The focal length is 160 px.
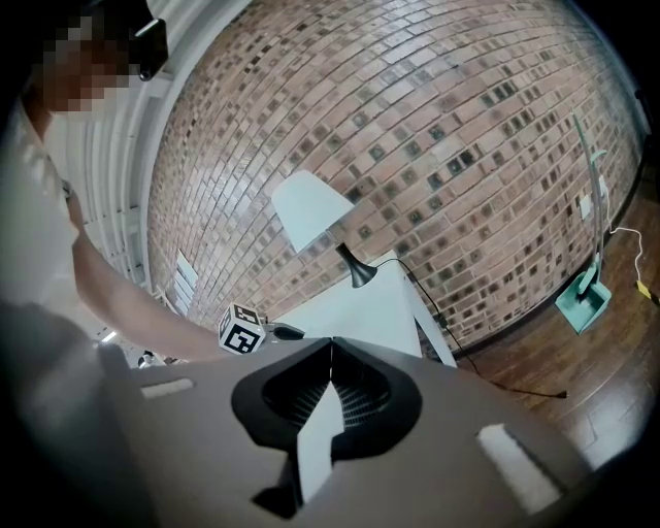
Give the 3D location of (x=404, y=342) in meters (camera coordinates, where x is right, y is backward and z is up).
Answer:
(0.103, -0.193, -0.115)

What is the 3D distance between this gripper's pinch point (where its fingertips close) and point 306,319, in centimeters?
46.8

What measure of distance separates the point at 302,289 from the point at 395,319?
53.7 cm

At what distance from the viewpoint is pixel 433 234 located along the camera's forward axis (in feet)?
1.53

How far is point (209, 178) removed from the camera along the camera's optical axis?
63.0 centimetres

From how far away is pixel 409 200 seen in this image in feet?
1.48

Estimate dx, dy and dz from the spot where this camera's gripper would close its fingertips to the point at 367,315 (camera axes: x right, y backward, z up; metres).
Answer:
(0.083, -0.210, -0.061)

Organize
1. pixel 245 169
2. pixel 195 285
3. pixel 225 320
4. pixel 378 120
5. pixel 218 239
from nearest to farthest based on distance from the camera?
pixel 225 320 < pixel 378 120 < pixel 245 169 < pixel 218 239 < pixel 195 285

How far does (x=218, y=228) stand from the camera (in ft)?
2.42

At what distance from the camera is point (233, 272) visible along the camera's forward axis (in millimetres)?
834

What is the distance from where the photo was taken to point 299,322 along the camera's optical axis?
56.7 cm

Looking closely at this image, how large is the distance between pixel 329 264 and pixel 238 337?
442 mm

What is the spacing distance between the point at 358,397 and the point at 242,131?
0.86 meters

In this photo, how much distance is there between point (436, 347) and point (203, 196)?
1.38 m

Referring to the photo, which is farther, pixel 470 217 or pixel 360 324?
pixel 470 217

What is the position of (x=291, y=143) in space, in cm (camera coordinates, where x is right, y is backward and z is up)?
(-14.7, -47.6, 42.7)

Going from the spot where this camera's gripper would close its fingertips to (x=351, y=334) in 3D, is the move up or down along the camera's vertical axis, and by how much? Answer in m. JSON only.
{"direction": "down", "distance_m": 0.095}

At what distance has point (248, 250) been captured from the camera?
72.9 cm

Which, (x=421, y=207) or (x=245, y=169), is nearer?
(x=421, y=207)

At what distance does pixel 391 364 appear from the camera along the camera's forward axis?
6.8cm

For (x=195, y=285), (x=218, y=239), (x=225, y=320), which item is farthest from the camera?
(x=195, y=285)

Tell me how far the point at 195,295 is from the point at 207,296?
0.27 meters

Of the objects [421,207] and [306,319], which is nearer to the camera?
[421,207]

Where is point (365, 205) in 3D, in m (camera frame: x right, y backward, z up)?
(0.113, -0.500, 0.188)

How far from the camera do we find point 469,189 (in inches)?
14.70

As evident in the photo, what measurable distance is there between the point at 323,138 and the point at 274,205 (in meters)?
0.29

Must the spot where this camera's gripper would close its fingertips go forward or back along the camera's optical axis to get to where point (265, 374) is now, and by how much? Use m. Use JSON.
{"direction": "back", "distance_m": 0.050}
